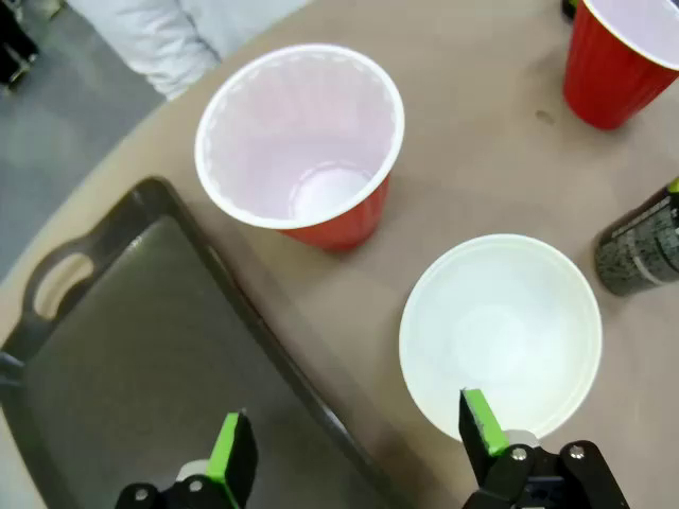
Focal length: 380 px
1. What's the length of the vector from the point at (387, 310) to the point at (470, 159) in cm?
13
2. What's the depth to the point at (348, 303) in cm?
25
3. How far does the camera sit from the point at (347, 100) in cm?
22
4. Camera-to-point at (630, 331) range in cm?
23
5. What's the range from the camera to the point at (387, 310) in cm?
25
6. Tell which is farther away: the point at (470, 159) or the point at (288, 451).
point at (470, 159)
